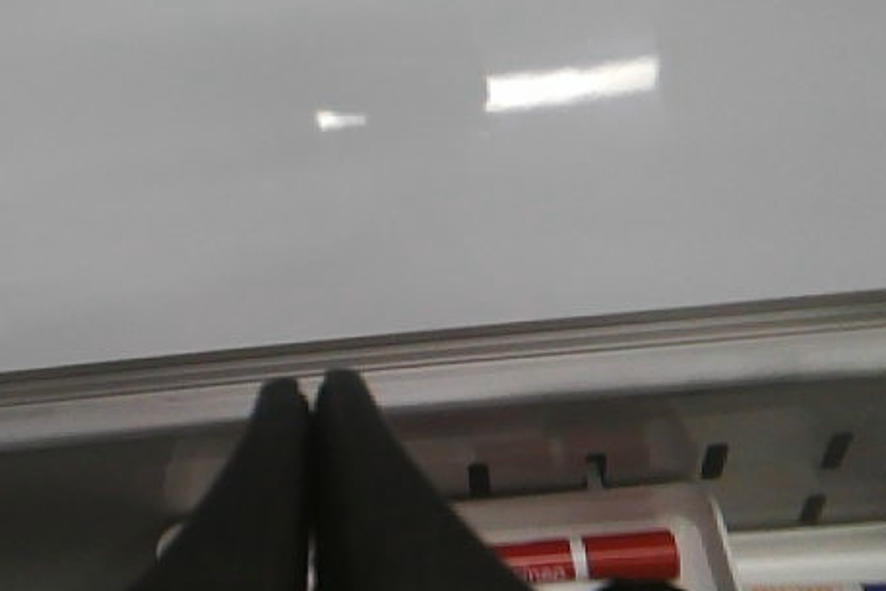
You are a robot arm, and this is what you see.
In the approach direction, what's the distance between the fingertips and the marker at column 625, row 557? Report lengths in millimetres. approximately 167 millimetres
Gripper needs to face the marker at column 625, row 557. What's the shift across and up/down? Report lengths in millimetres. right 110 millimetres / down 167 millimetres
